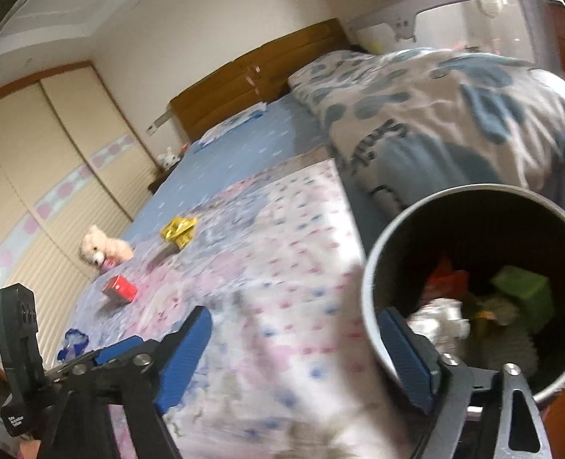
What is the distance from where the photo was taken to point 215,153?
1.417 m

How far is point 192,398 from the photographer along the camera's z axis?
0.579ft

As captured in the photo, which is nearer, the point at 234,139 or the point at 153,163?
the point at 234,139

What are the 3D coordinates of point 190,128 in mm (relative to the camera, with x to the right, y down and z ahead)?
(-927, -1024, 2215)

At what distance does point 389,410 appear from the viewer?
0.111 meters

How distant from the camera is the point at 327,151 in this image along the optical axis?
613mm

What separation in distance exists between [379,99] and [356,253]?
427 millimetres

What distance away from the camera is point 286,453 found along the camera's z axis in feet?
0.361

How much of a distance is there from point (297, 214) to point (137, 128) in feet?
9.031

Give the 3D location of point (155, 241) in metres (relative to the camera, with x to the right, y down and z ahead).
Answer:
(-0.412, 0.036, 0.723)

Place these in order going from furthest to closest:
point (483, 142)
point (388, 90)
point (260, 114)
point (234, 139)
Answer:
point (260, 114) > point (234, 139) > point (388, 90) > point (483, 142)

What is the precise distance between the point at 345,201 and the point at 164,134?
2.588m

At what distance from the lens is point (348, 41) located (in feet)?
5.521

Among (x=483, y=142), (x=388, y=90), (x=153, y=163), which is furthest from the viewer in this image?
(x=153, y=163)

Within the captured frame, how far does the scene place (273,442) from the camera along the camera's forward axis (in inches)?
4.72

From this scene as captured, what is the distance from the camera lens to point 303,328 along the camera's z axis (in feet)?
0.614

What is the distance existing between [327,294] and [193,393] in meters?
0.157

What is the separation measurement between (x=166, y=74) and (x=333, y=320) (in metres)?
2.678

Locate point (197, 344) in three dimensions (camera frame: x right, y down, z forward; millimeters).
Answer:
(-39, 50, 96)

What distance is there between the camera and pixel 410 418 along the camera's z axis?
0.105 metres

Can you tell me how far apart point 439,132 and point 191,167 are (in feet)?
4.722

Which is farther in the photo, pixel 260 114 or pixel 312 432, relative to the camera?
pixel 260 114

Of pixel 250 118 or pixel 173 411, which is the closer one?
pixel 173 411
